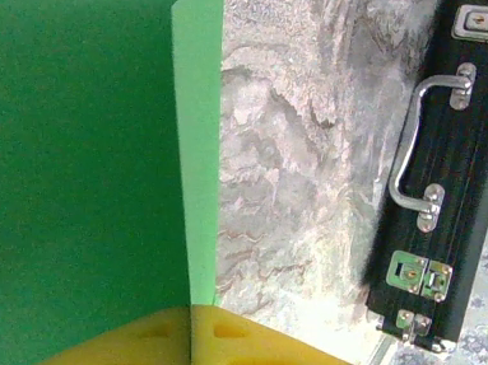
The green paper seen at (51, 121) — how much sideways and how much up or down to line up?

Left by 0.020 metres, up by 0.043 metres

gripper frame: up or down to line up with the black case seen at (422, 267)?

Down

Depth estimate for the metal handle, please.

0.366 metres

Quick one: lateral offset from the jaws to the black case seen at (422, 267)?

Right by 0.174 metres

